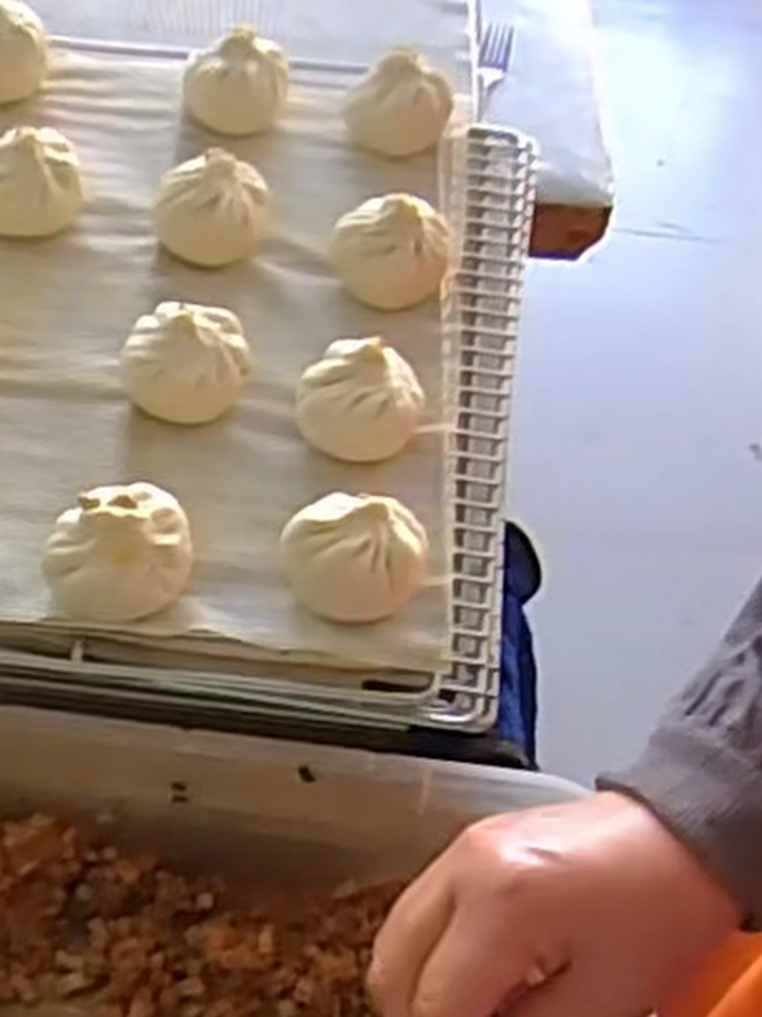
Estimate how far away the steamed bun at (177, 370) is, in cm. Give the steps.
Endpoints: (120, 363), (250, 363)
Physical span ≈ 6.0 cm
Span in the image = 250 − 120 = 130 px
Focal length ≈ 1310 px
Depth = focal length × physical span ÷ span in the image = 1310 × 6.0 ÷ 130 = 60.5 cm
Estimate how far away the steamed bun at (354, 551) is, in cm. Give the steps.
Endpoints: (281, 558), (429, 558)
Physical span ≈ 6.2 cm
Span in the image = 429 − 281 = 148 px
Depth = focal length × physical span ÷ span in the image = 1310 × 6.2 ÷ 148 = 54.9 cm
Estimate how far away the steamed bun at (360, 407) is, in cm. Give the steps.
Endpoints: (294, 404), (427, 405)
Physical span ≈ 6.1 cm
Span in the image = √((427 − 294)² + (405 − 404)²) = 133 px
Depth = focal length × physical span ÷ span in the image = 1310 × 6.1 ÷ 133 = 60.1 cm
